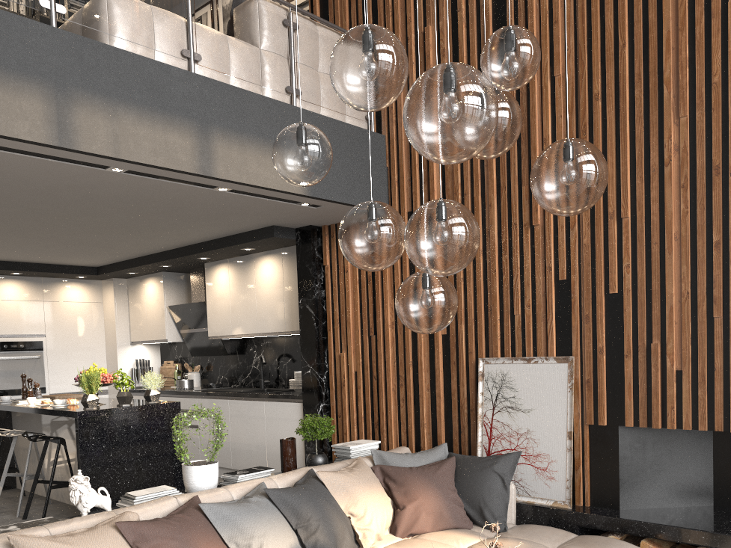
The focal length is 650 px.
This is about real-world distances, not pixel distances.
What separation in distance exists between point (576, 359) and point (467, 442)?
1062 mm

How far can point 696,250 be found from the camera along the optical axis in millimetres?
3855

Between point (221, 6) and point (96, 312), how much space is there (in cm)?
510

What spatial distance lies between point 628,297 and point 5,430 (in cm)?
550

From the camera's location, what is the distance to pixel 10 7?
763 cm

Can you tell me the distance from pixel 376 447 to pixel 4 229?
11.7 ft

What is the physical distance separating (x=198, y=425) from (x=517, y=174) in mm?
4314

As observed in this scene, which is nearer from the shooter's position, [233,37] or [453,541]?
[453,541]

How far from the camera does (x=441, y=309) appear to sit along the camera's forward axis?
240 centimetres

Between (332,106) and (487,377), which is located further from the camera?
(332,106)

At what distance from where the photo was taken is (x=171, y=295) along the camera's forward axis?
7.90 m

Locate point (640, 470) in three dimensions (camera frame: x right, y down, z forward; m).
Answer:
(1.76, 1.25, 4.04)

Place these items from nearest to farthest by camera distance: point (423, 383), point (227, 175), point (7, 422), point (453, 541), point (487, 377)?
point (453, 541)
point (227, 175)
point (487, 377)
point (423, 383)
point (7, 422)

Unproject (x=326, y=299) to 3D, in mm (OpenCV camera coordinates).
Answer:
(-345, 229, 5856)

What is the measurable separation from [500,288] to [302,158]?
295 centimetres

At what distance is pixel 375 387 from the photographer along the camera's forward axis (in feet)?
17.8

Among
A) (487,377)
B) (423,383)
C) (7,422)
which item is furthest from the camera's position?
(7,422)

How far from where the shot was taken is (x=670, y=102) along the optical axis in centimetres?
401

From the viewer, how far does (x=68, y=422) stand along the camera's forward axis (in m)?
5.68

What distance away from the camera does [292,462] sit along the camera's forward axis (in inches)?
168

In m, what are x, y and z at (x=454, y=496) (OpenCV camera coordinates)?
(0.57, 1.41, 4.02)

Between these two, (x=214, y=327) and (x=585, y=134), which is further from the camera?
(x=214, y=327)

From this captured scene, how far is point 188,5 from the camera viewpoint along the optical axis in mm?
4310
